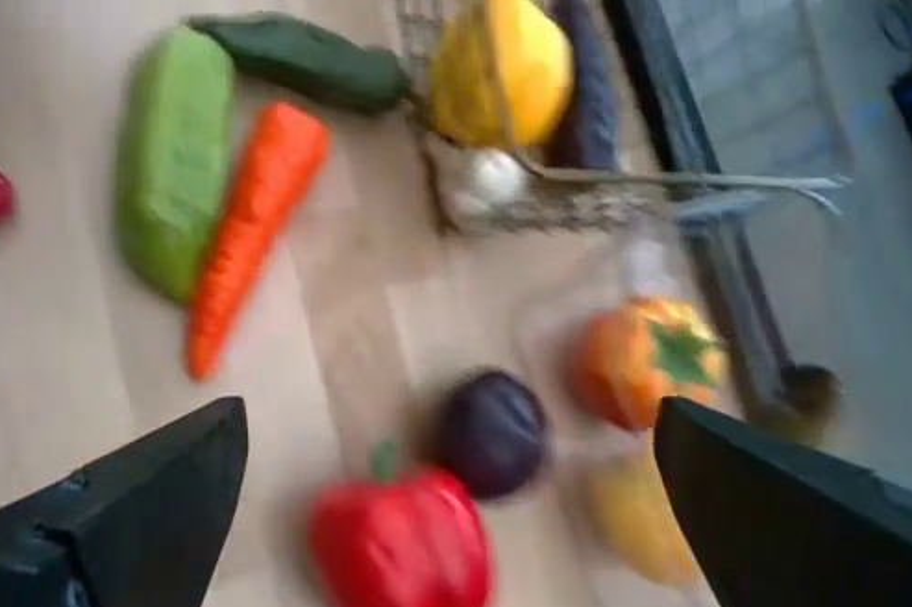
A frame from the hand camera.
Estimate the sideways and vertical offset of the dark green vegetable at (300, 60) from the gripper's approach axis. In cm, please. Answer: left: 6.0cm, up: 7.9cm
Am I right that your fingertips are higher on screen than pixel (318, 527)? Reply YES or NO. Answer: YES
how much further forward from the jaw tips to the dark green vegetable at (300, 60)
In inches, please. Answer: roughly 9.9in
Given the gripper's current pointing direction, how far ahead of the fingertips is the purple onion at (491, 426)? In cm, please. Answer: roughly 16.4cm
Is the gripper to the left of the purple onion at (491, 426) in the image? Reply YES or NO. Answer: YES
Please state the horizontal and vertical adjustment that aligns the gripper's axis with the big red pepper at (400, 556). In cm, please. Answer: left: 0.8cm, down: 11.1cm
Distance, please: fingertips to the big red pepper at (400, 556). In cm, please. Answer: roughly 14.7cm
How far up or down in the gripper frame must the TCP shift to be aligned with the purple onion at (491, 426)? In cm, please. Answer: down: 9.0cm
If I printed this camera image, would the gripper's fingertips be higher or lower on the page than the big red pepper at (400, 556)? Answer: higher
